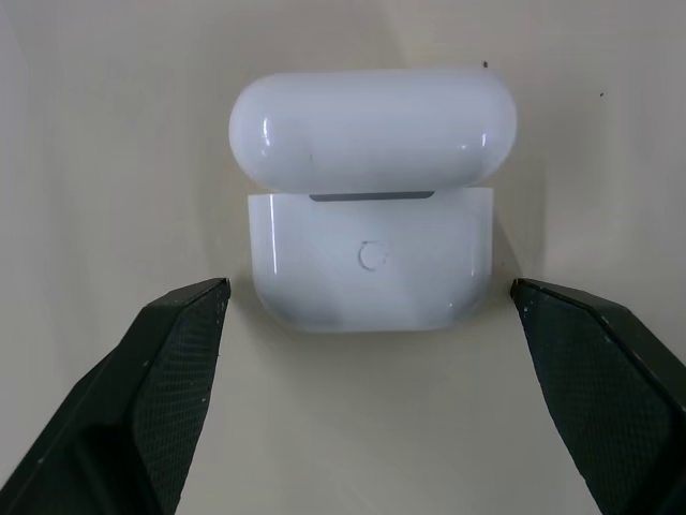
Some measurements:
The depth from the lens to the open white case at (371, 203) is 8.7 centimetres.
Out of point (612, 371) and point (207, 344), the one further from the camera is point (207, 344).
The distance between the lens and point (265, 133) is 7.2 centimetres.
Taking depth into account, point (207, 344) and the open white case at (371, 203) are 4.4 centimetres apart.
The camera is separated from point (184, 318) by 7.5 centimetres.
